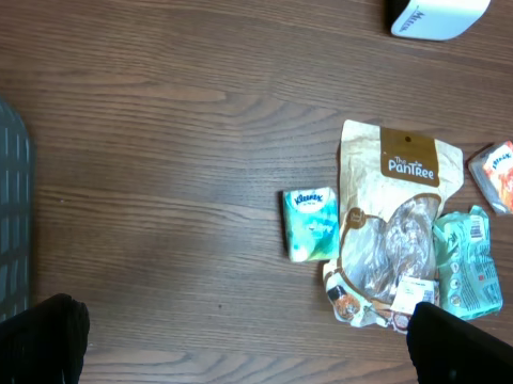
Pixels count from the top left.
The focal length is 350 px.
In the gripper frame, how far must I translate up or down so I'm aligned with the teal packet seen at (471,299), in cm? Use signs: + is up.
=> -20.5
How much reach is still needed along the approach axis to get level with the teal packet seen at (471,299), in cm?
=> 22.4
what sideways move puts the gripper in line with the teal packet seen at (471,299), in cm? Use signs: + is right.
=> +25.5
